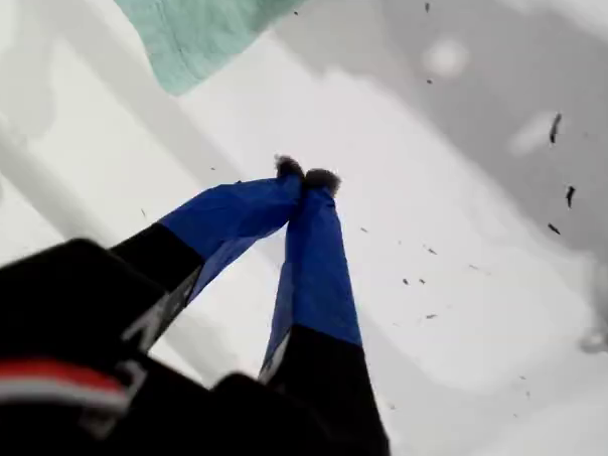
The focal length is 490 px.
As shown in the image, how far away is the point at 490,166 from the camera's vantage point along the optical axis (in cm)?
21.4

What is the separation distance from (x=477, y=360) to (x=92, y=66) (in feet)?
0.925

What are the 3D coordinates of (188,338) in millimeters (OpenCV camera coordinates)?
(-99, 96, 424)

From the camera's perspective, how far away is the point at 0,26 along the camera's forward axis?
316mm

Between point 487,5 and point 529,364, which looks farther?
point 529,364

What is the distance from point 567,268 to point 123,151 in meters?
0.264

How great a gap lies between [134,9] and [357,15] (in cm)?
11.8

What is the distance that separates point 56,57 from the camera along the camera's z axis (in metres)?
0.308

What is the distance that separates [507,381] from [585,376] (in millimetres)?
38

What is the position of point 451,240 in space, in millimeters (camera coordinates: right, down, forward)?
(72, 6, 242)

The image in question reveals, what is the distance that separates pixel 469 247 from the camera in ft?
0.787

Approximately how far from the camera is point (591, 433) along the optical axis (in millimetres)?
270

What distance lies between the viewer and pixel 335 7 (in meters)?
0.208

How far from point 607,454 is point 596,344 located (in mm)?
81

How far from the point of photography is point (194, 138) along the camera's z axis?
0.942 ft

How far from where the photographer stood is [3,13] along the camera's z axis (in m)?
0.309

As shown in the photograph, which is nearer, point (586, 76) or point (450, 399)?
point (586, 76)

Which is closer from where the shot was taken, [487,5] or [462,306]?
[487,5]

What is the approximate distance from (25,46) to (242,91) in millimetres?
165

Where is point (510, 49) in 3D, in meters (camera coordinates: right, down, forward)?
(0.077, -0.067, 0.188)

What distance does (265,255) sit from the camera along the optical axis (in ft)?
1.047
